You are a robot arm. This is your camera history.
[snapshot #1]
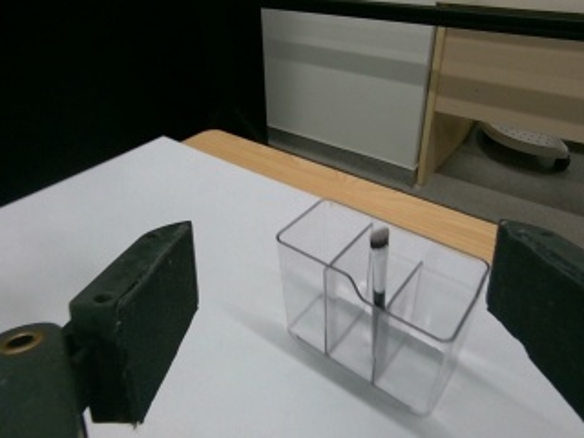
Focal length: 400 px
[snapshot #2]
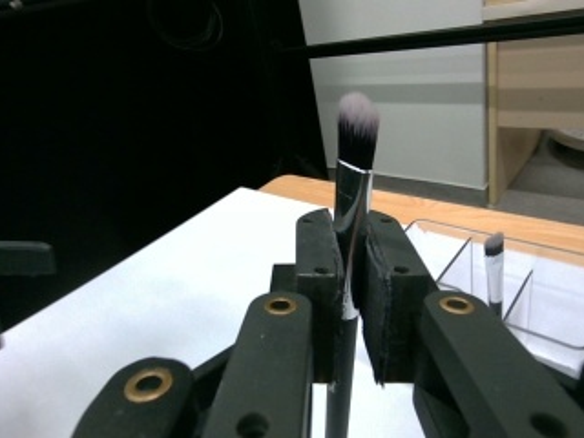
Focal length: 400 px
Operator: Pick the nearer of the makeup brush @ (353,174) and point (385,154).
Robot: the makeup brush @ (353,174)
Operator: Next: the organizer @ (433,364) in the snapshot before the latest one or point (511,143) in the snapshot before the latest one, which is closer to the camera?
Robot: the organizer @ (433,364) in the snapshot before the latest one
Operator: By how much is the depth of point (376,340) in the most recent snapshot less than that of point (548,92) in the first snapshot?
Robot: 1.094 meters
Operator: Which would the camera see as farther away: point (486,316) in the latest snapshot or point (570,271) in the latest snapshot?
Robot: point (570,271) in the latest snapshot
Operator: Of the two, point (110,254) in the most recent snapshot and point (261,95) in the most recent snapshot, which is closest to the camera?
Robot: point (110,254) in the most recent snapshot
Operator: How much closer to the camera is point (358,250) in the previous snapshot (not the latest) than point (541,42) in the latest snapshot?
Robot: 0.884 meters
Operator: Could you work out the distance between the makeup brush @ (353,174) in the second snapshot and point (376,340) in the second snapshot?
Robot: 0.038 meters
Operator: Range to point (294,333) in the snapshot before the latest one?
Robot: 0.325 meters
